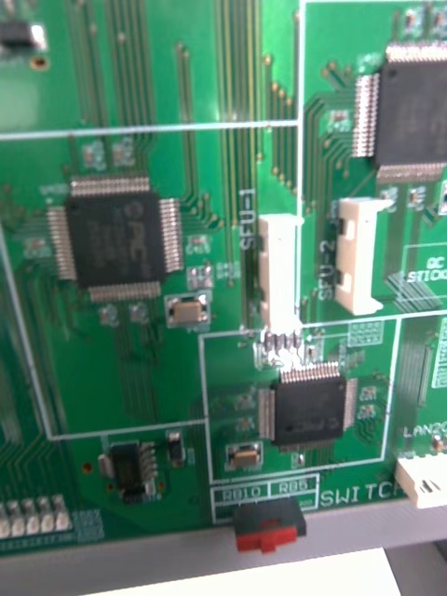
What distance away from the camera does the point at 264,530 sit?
0.050 metres

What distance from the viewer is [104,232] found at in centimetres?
3.9

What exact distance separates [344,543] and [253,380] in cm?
3.6

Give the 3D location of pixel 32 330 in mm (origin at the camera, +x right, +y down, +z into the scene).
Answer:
(-22, 4, 43)

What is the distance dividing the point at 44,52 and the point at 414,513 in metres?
0.081

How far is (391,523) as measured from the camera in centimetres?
6.0

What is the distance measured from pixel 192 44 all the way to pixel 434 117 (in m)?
0.027

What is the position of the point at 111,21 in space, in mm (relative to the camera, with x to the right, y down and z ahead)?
(-10, -26, 34)

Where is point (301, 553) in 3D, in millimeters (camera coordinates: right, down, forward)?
(14, 42, 60)

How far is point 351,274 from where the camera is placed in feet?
0.136

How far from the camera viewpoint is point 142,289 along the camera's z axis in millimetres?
42

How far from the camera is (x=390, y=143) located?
4.0 centimetres

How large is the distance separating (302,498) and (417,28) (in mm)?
62

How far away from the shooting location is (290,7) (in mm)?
35

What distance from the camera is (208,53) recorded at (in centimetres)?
3.6

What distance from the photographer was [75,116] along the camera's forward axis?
3.6 centimetres

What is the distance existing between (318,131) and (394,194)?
12mm

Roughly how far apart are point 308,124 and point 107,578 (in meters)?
0.071
